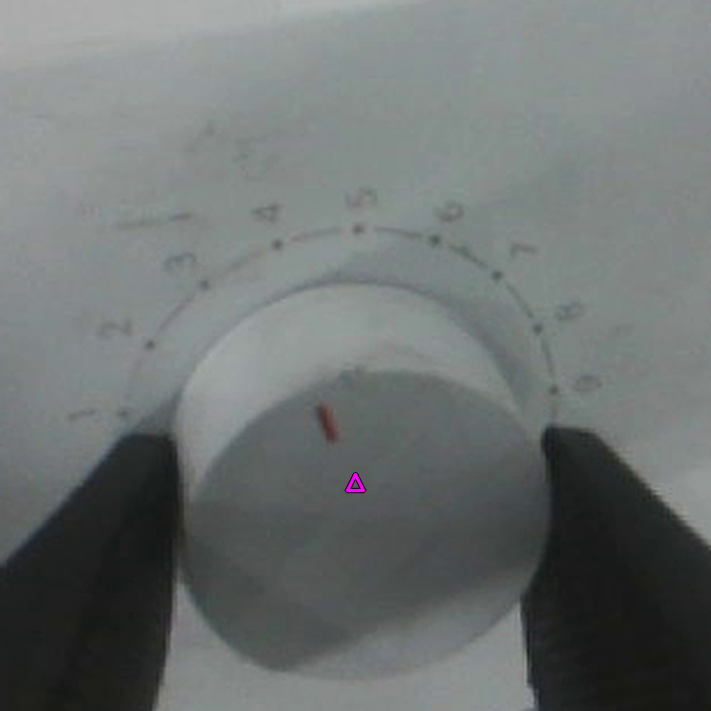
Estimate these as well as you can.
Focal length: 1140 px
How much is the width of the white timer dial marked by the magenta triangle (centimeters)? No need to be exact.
3 cm
